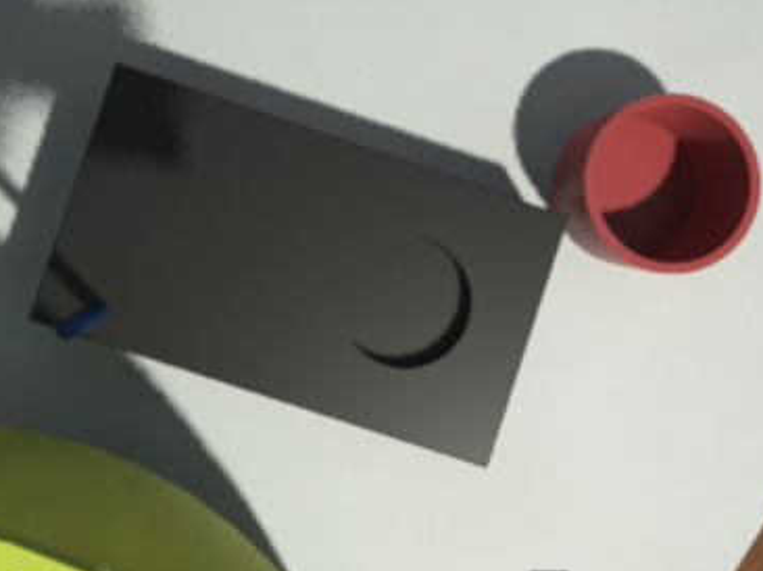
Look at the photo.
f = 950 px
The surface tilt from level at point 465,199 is 0 deg.
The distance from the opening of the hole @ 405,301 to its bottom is 0.5 cm.
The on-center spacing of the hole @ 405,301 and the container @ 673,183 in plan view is 7.4 cm.
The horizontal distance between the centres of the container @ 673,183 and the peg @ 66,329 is 14.6 cm.
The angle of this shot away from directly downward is 10 deg.
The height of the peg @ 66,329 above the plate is 4.4 cm.
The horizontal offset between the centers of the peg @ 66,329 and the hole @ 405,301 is 7.5 cm.
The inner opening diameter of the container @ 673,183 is 4.0 cm.
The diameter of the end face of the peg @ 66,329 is 0.4 cm.
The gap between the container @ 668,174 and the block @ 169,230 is 0.5 cm.
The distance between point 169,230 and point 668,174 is 13.9 cm.
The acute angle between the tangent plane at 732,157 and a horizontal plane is 88 deg.
